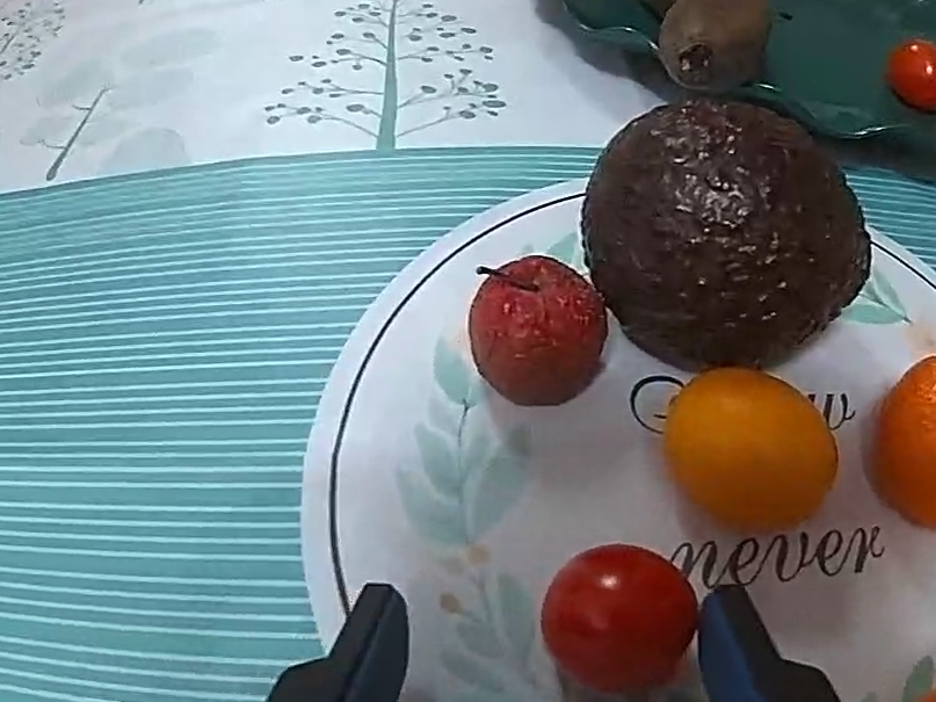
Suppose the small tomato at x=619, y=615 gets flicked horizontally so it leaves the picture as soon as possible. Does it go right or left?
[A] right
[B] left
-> A
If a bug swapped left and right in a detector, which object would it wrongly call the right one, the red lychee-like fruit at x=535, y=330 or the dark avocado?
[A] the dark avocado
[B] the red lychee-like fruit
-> B
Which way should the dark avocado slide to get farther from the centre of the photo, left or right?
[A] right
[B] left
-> A
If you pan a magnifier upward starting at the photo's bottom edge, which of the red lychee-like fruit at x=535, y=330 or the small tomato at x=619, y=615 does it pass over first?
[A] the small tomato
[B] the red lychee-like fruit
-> A
